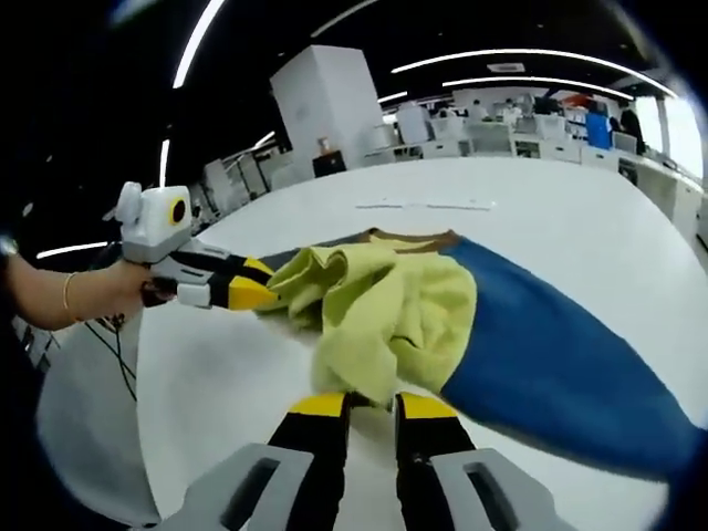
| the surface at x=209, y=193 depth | 4293mm. |
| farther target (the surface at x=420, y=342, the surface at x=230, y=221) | The surface at x=230, y=221. |
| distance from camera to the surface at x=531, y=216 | 283mm. |
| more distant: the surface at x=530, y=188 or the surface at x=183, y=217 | The surface at x=530, y=188. |
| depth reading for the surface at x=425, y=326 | 162mm. |
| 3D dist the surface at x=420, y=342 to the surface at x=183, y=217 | 255mm. |
